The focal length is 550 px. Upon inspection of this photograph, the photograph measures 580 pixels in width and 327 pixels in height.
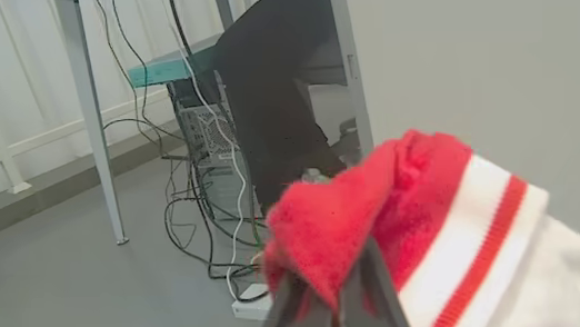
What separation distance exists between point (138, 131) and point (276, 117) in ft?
4.115

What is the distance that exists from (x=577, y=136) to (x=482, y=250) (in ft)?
2.023

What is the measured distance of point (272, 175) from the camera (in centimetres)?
154.7

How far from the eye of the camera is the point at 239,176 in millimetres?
1635

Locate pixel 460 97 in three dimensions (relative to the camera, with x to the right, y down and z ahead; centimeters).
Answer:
(22.5, -8.7, 71.4)

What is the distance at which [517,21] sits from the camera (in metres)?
0.631

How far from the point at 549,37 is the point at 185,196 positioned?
5.184 ft

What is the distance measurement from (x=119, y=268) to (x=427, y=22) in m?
1.192

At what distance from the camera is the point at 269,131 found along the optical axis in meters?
1.517

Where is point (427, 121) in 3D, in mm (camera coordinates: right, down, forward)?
(192, -57, 757)

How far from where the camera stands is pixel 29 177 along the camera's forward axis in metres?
2.442

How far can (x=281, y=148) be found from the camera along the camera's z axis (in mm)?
1536

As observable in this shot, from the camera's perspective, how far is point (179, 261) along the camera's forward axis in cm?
151.0

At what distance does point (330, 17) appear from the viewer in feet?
4.867

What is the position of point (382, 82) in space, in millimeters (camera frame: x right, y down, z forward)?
(133, -114, 786)

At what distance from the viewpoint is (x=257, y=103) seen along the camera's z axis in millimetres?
1491
